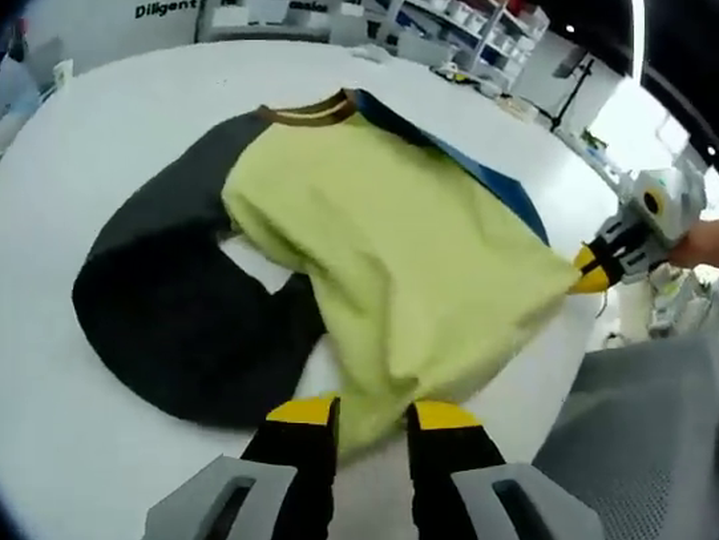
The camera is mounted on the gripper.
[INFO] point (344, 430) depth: 126 mm
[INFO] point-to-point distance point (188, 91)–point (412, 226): 422 mm
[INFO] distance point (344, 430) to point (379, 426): 18 mm
